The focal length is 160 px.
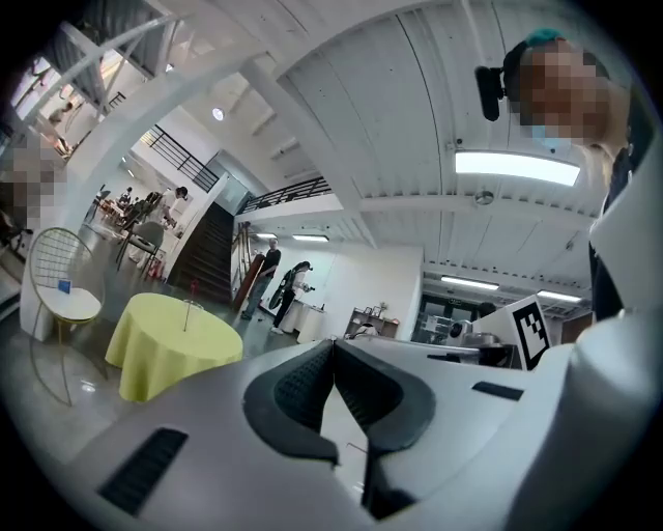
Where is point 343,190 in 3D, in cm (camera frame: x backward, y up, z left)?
(-208.3, 105.8, -17.5)

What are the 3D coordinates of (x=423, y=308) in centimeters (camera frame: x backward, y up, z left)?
(-438.9, -135.8, -287.6)

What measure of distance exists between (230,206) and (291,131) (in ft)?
23.16

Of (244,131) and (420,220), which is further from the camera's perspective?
(244,131)

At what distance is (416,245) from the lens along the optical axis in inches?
112.66

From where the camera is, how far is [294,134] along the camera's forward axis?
56.71 inches

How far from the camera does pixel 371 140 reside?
1436 millimetres

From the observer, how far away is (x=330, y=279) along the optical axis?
3.51 metres

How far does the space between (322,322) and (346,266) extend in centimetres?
131.3

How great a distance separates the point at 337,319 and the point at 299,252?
2327 mm

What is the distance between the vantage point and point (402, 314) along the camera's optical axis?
2.45 meters

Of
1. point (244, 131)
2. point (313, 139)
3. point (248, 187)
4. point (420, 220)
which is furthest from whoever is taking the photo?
point (248, 187)

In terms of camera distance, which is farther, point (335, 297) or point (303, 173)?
point (303, 173)

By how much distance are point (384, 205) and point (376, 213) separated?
1.327 ft

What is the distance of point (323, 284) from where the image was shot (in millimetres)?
3542

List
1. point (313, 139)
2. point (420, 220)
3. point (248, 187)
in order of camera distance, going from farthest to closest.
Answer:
1. point (248, 187)
2. point (420, 220)
3. point (313, 139)

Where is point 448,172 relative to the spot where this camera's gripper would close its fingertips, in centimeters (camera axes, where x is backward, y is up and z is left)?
(-125.2, 109.1, -130.2)

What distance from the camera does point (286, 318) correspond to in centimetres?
312.7

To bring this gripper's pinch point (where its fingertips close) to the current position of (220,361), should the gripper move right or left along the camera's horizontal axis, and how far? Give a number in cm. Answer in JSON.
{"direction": "left", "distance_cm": 43.4}

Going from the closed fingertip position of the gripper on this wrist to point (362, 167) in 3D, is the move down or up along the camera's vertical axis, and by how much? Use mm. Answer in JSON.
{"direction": "up", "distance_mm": 1326}

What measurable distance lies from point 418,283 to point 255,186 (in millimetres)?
8072

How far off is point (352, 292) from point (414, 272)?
49.41 inches

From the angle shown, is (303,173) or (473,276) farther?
(303,173)

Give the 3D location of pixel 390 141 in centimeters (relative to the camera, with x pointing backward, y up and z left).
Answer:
(-136.2, 132.4, -63.1)

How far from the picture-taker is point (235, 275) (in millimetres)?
3544

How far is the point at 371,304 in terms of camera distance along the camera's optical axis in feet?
9.13

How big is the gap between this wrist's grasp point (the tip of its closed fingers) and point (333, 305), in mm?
3143
